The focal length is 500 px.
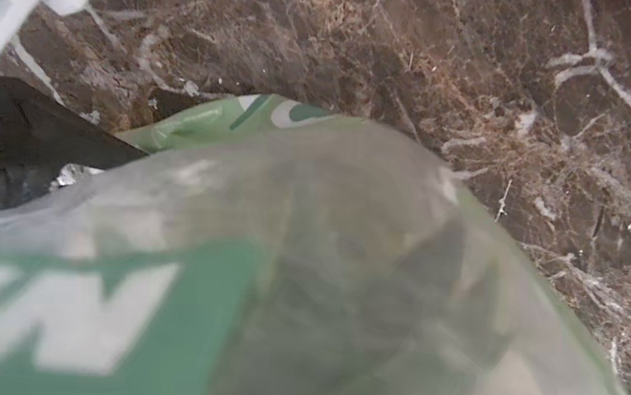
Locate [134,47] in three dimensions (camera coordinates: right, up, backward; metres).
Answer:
(-0.098, 0.075, -0.271)

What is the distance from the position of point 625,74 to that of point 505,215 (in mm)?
94

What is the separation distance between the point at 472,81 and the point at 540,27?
4.4 centimetres

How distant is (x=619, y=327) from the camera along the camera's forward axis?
0.30 metres

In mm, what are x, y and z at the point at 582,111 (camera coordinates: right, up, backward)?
(145, 43, -285)

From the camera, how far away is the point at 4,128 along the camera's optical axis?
173mm

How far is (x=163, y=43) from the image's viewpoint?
271mm

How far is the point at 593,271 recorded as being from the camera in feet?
0.97

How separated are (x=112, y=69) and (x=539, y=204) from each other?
9.71 inches

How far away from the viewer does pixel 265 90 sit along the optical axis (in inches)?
10.87

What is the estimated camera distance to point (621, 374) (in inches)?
12.02

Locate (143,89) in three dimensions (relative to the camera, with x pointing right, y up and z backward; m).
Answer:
(-0.094, 0.055, -0.273)

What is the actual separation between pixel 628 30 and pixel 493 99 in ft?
0.26

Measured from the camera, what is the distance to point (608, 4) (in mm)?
280

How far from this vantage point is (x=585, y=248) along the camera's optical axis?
294 millimetres

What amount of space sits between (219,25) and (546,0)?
0.571ft

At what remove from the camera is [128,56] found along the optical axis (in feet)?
0.89

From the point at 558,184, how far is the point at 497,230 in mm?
44
